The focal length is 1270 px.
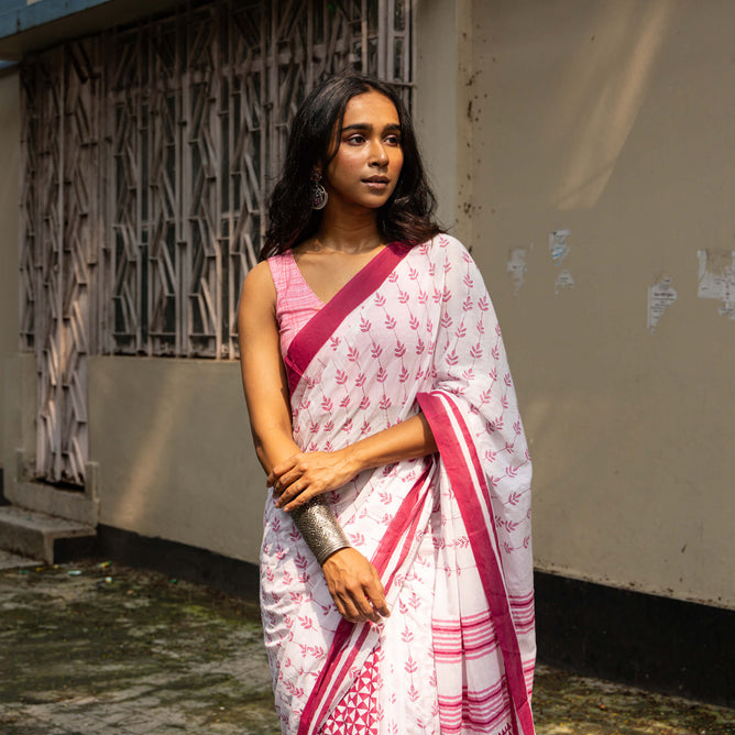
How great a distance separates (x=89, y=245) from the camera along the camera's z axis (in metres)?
8.11

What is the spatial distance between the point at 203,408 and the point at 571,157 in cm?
281

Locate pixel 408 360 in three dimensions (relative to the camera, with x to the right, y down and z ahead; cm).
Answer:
(9, -2, 268)

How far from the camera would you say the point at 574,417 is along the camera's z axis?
5.21m

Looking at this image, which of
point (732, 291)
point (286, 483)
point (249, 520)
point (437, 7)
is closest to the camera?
point (286, 483)

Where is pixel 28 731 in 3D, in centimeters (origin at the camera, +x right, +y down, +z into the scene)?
(-126, 135, 471)

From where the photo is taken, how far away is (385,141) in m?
2.69

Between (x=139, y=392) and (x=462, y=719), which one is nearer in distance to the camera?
(x=462, y=719)

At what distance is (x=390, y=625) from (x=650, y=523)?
8.49 ft

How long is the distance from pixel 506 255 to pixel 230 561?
2.51m

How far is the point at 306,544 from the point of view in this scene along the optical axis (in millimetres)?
2649

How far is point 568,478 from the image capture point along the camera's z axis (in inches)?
207

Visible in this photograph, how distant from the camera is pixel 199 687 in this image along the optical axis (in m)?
5.28

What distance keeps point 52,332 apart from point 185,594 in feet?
7.58

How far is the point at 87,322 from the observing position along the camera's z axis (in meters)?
8.15

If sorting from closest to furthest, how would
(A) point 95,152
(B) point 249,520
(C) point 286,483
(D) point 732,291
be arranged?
(C) point 286,483, (D) point 732,291, (B) point 249,520, (A) point 95,152

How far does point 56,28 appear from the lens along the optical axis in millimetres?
7842

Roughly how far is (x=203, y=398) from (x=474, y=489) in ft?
15.1

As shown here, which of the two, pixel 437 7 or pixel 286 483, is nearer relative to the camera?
pixel 286 483

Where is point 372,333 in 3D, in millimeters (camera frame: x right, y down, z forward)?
(10, -70, 2649)

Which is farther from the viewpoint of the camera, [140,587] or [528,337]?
[140,587]

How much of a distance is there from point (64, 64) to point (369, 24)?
3.03 meters

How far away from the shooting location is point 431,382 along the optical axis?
2.72m
